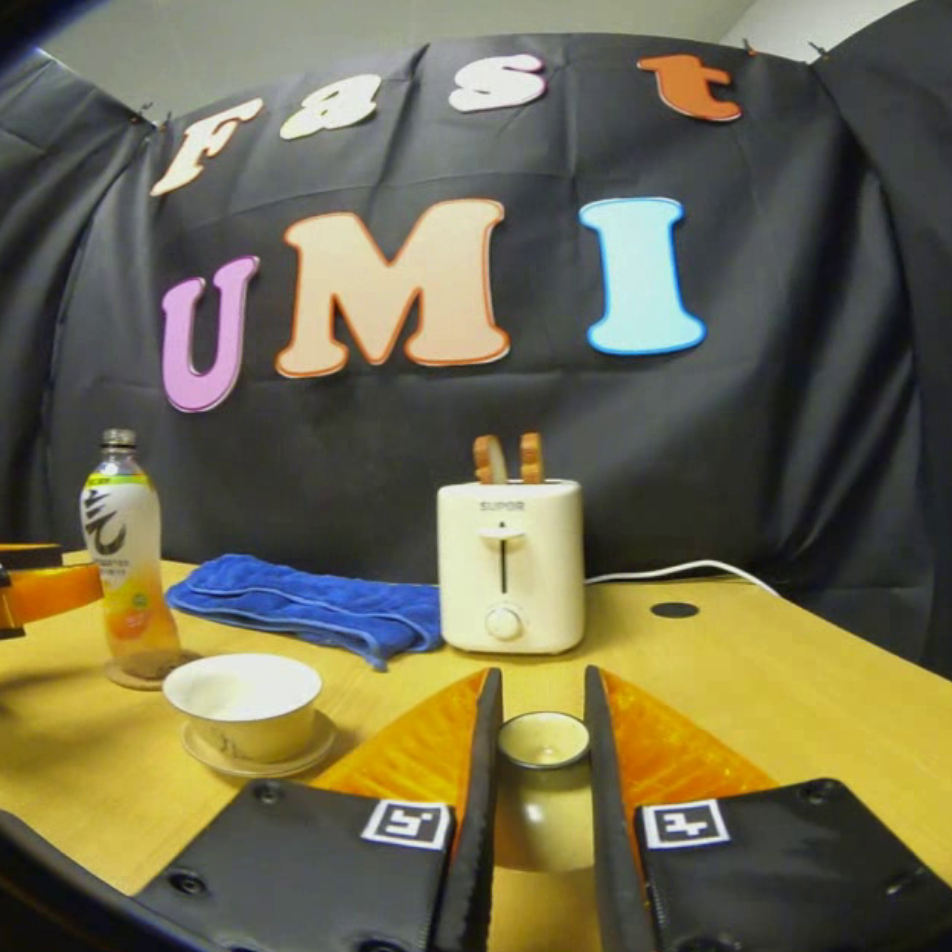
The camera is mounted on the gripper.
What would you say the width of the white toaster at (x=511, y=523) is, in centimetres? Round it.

13

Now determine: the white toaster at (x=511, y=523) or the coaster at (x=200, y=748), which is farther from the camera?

white toaster

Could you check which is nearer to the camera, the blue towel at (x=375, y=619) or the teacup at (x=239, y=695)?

teacup

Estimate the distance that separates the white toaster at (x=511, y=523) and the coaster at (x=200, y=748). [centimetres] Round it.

31

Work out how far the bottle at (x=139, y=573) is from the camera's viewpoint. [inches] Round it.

10

